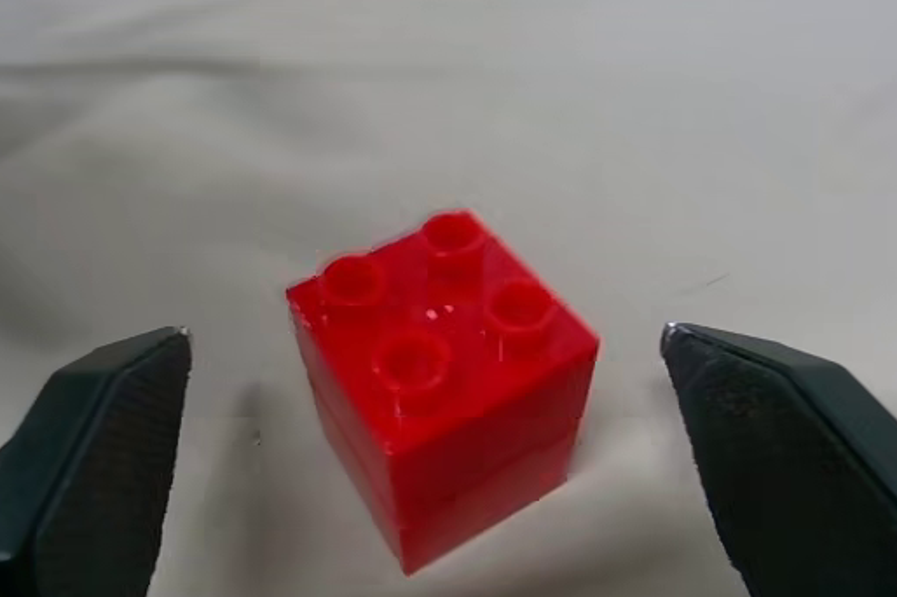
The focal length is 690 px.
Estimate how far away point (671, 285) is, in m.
0.132
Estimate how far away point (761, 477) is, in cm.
7.7
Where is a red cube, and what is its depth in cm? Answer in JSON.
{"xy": [442, 384], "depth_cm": 8.0}
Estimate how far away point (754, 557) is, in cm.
7.7
